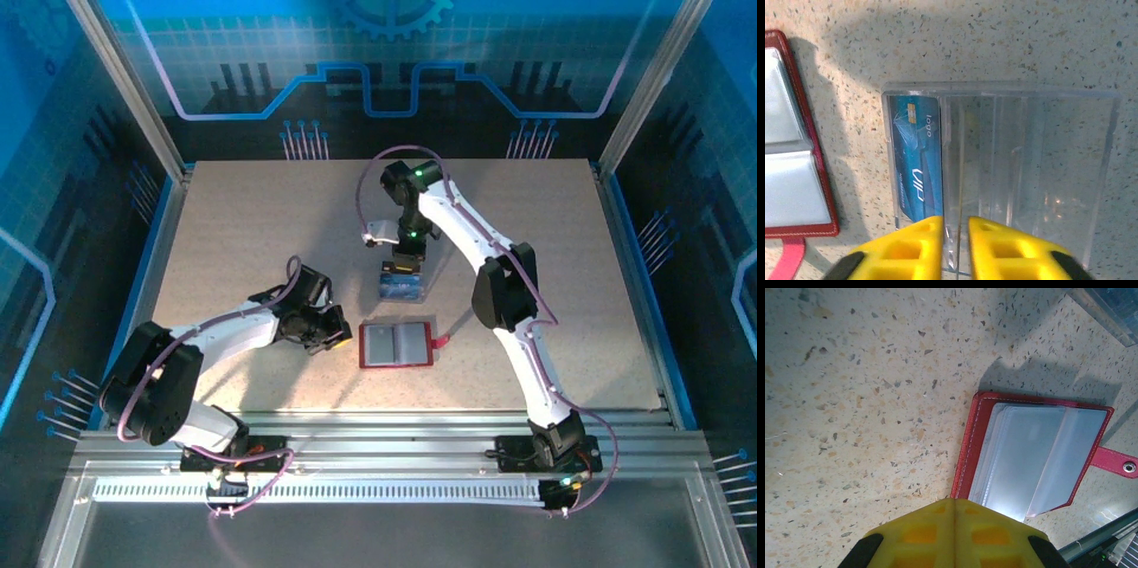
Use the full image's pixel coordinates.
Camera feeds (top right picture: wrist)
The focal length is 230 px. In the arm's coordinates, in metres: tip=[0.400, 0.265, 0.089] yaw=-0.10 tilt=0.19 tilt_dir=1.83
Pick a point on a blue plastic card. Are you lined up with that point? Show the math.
Blue plastic card: at (918, 157)
Going straight down, the gripper lands at: (961, 163)
Gap right in the image ≈ -0.025 m
Gap up in the image ≈ 0.014 m
Image right, in the arm's axes = (cos(yaw), sin(yaw)) = (cos(-0.10), sin(-0.10)) = (0.995, -0.100)
Image up, in the arm's axes = (-sin(yaw), cos(yaw)) = (0.100, 0.995)
Move = gap right * image right + gap up * image up = -0.025 * (0.995, -0.100) + 0.014 * (0.100, 0.995) = (-0.023, 0.016) m
Goal = tip + move = (0.400, 0.265) + (-0.023, 0.016) = (0.377, 0.281) m
Distance to move = sqrt((-0.023)^2 + 0.016^2) = 0.028 m
Lined up (within 0.02 m)? 0.028 >= 0.02, so no
